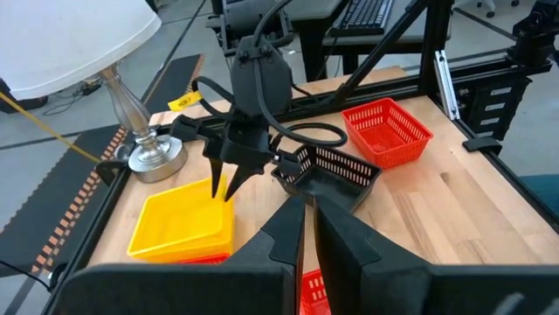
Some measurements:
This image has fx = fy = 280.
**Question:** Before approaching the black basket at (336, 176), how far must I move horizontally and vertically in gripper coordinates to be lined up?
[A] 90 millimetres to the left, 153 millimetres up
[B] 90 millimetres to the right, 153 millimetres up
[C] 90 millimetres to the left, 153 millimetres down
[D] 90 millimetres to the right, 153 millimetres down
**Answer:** D

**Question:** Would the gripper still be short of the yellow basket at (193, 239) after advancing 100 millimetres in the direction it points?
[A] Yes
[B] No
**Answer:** A

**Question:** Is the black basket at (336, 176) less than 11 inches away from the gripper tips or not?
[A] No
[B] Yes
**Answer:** A

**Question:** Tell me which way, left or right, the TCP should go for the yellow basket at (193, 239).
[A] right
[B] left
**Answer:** B

